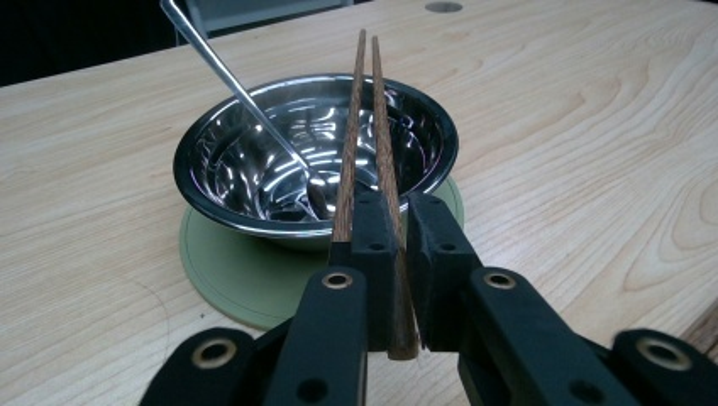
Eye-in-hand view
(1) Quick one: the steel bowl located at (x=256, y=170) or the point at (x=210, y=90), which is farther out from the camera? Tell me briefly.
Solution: That would be the point at (x=210, y=90).
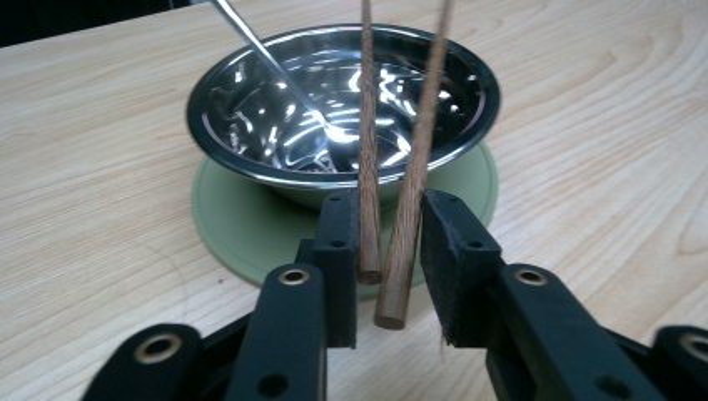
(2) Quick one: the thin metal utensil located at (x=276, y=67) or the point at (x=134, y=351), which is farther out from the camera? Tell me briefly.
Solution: That would be the thin metal utensil located at (x=276, y=67).
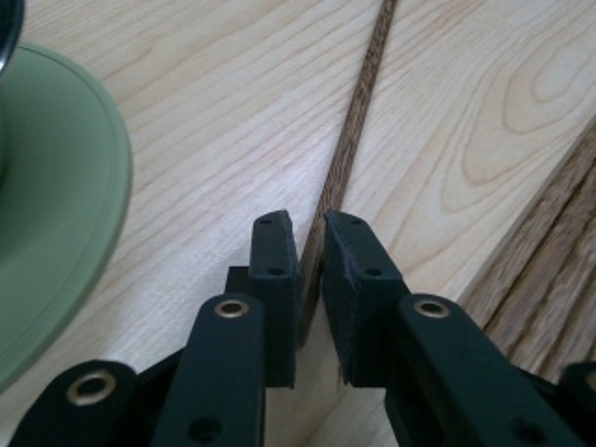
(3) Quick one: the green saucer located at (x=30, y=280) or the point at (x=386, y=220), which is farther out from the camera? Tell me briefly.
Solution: That would be the point at (x=386, y=220).
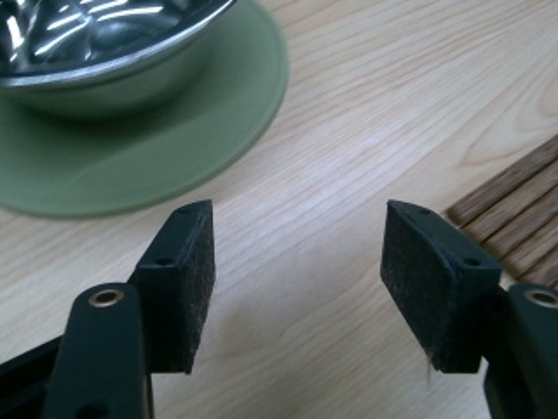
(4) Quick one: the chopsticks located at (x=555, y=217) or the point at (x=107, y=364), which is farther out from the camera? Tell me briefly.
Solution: That would be the chopsticks located at (x=555, y=217).
